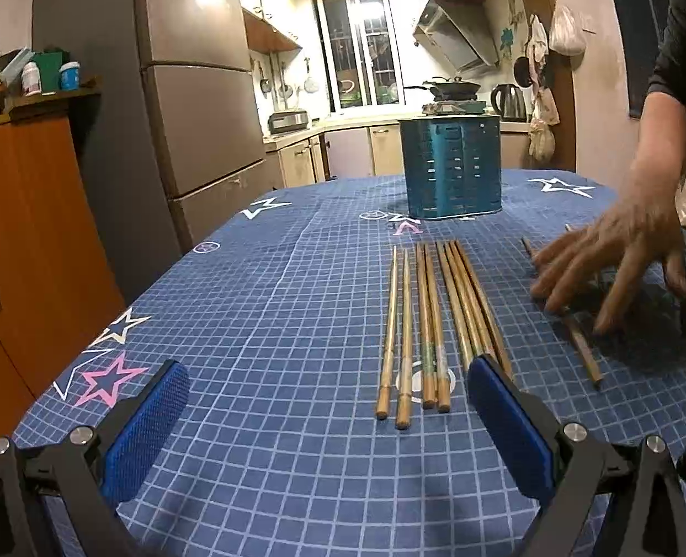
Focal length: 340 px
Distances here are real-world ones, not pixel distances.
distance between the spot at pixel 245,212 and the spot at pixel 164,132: 30.7 centimetres.
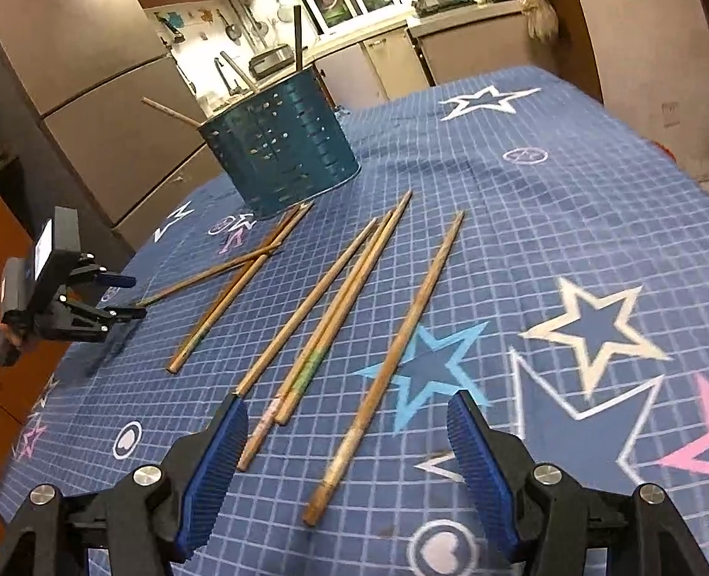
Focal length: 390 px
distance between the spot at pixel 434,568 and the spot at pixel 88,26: 128.7 centimetres.
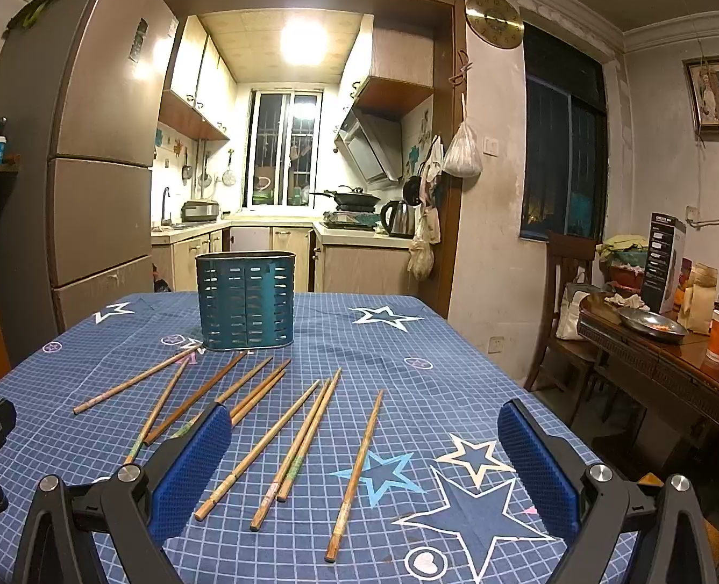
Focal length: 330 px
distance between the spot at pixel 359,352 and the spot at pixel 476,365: 17.7 centimetres.
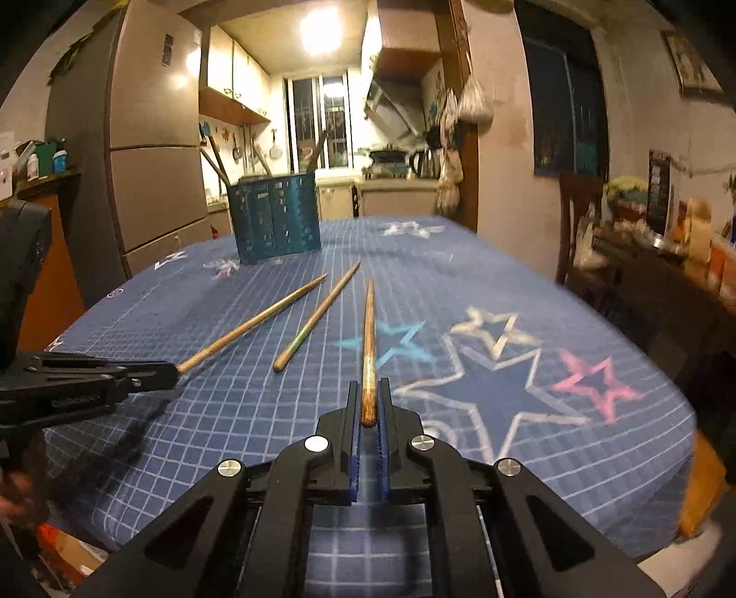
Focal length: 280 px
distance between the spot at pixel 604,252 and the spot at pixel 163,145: 153.5 centimetres.
